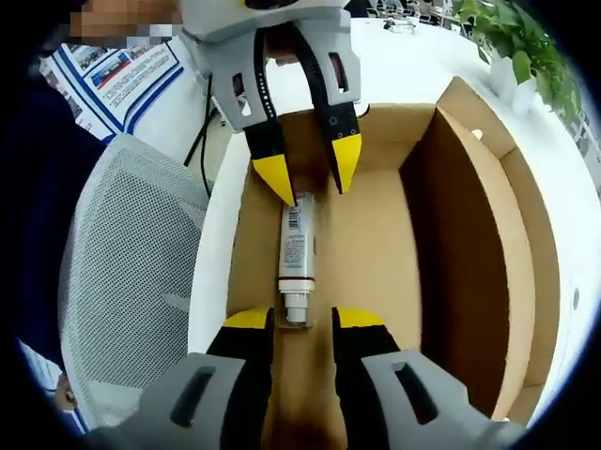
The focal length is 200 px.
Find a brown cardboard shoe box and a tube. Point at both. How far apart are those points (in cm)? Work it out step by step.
Brown cardboard shoe box: at (437, 243), depth ≈ 14.0 cm
Tube: at (297, 246), depth ≈ 15.7 cm
Gap in the image plane ≈ 12.0 cm
Depth gap = 15.7 - 14.0 = 1.7 cm
Total distance = sqrt(gap in the image plane^2 + depth gap^2) = sqrt(12.0^2 + 1.7^2) = 12.1 cm
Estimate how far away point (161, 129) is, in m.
1.227
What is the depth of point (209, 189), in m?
0.268
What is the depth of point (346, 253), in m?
0.173
